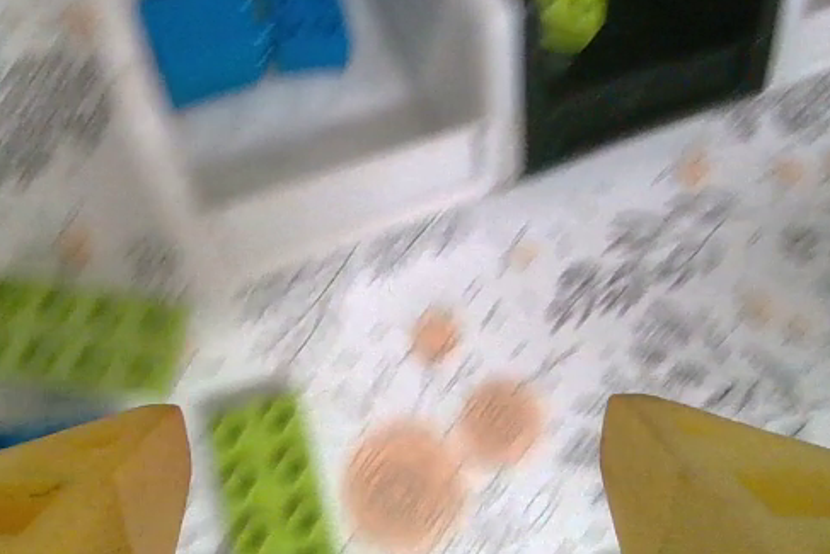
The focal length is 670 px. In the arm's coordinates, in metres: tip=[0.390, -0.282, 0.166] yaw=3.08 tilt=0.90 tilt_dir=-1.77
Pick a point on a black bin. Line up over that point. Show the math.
Black bin: pixel (650, 70)
Spot straight below the gripper: (325, 470)
Gap right in the image: about 0.116 m
Gap up in the image: about 0.136 m
Image right, in the arm's axes = (cos(yaw), sin(yaw)) = (cos(3.08), sin(3.08)) = (-0.998, 0.062)
Image up, in the arm's axes = (-sin(yaw), cos(yaw)) = (-0.062, -0.998)
Move = gap right * image right + gap up * image up = 0.116 * (-0.998, 0.062) + 0.136 * (-0.062, -0.998) = (-0.124, -0.129) m
Target = tip + move = (0.390, -0.282) + (-0.124, -0.129) = (0.266, -0.411) m
Distance to move = sqrt((-0.124)^2 + (-0.129)^2) = 0.179 m
Lined up to begin with (within 0.02 m)? 0.179 >= 0.02, so no
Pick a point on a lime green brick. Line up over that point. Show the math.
Lime green brick: pixel (278, 496)
Spot straight below the gripper: (325, 470)
Gap right in the image: about -0.015 m
Gap up in the image: about -0.008 m
Image right, in the arm's axes = (cos(yaw), sin(yaw)) = (cos(3.08), sin(3.08)) = (-0.998, 0.062)
Image up, in the arm's axes = (-sin(yaw), cos(yaw)) = (-0.062, -0.998)
Move = gap right * image right + gap up * image up = -0.015 * (-0.998, 0.062) + (-0.008) * (-0.062, -0.998) = (0.015, 0.007) m
Target = tip + move = (0.390, -0.282) + (0.015, 0.007) = (0.405, -0.275) m
Distance to move = sqrt(0.015^2 + 0.007^2) = 0.017 m
Lined up to begin with (within 0.02 m)? 0.017 < 0.02, so yes
